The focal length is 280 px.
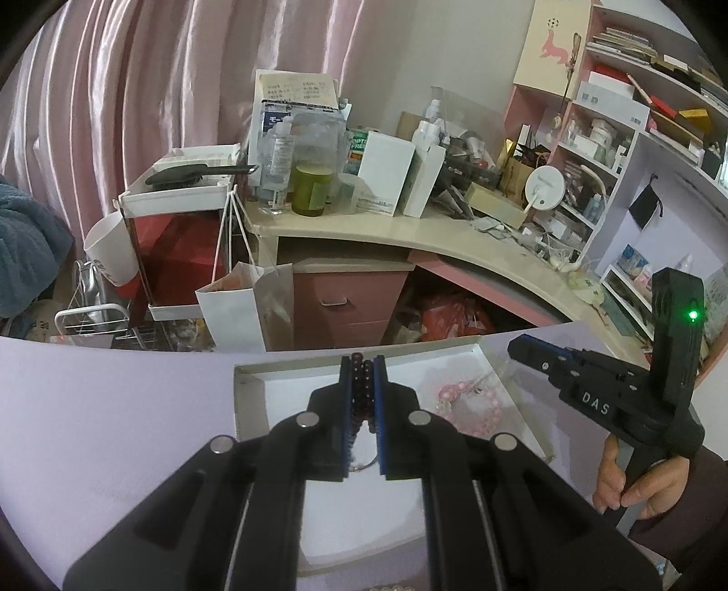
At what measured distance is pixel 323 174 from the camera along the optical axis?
50.5 cm

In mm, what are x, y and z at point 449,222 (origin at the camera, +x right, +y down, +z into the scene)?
(243, -210, 744)

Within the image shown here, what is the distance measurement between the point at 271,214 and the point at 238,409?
412mm

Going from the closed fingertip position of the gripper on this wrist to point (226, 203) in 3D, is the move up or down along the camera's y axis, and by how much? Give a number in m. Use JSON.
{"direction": "up", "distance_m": 0.188}

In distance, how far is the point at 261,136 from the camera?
48.7 centimetres

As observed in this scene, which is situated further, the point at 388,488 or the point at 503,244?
the point at 503,244

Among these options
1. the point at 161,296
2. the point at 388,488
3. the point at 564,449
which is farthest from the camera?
the point at 161,296

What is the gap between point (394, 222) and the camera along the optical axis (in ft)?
2.11

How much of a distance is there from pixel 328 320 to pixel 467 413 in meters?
0.51

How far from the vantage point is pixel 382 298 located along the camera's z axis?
75.2 centimetres

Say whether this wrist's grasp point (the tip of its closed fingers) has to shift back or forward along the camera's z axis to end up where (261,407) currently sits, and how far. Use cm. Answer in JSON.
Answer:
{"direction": "forward", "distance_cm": 10.0}

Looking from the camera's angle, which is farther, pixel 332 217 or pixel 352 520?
pixel 332 217

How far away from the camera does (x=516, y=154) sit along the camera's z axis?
35.02 inches

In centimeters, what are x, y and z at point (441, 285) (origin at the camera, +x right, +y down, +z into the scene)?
(29.9, -4.4, 103.5)

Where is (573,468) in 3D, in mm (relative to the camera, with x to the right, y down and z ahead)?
(267, 218, 228)

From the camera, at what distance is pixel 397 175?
591 millimetres

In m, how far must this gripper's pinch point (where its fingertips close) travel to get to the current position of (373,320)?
0.67

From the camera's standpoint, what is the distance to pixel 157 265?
0.43m

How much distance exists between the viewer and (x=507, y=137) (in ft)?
3.05

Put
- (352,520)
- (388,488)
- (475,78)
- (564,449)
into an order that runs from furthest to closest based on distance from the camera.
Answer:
(475,78), (564,449), (388,488), (352,520)

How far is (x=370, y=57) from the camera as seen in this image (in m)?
0.62

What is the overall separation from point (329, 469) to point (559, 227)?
1.08 metres

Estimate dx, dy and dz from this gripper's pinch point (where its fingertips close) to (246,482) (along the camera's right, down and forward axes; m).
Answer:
(-0.033, 0.017, -0.069)

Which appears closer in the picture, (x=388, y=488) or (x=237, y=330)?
(x=388, y=488)

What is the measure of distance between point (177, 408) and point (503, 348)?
1.369 ft

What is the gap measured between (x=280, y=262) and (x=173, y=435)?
1.399 feet

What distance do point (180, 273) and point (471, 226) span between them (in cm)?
76.3
